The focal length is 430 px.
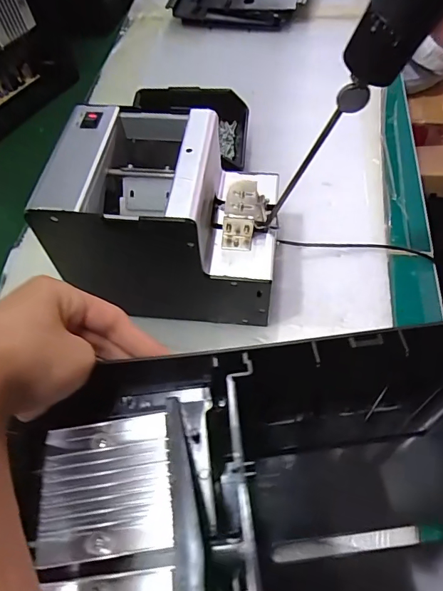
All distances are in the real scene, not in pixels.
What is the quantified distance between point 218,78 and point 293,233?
0.305 metres

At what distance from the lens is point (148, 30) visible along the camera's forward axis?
28.13 inches

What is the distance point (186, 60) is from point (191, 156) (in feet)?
1.333

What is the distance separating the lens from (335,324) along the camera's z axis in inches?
15.51

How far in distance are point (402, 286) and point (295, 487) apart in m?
0.220

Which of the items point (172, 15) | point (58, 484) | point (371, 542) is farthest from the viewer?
point (172, 15)

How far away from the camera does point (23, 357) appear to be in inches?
7.16

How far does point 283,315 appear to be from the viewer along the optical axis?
405 mm

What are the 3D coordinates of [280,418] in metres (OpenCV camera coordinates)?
(0.047, 0.096, 0.336)

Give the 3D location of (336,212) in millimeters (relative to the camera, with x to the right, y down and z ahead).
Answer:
(128, -92, 474)

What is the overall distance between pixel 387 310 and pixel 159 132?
0.852ft

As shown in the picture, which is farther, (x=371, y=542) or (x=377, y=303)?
(x=377, y=303)

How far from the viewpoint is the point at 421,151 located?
3.380ft

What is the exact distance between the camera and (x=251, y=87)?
594mm

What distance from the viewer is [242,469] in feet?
0.684

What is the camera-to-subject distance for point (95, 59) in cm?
73.4

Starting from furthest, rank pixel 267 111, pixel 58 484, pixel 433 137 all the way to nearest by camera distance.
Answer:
1. pixel 433 137
2. pixel 267 111
3. pixel 58 484

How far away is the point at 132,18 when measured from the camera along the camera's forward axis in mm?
757

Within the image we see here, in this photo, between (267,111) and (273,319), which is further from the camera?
(267,111)

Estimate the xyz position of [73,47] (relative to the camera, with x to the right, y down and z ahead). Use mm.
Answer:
(-237, -396, 681)

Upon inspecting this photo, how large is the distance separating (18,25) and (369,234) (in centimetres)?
56.6

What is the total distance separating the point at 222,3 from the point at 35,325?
0.715m
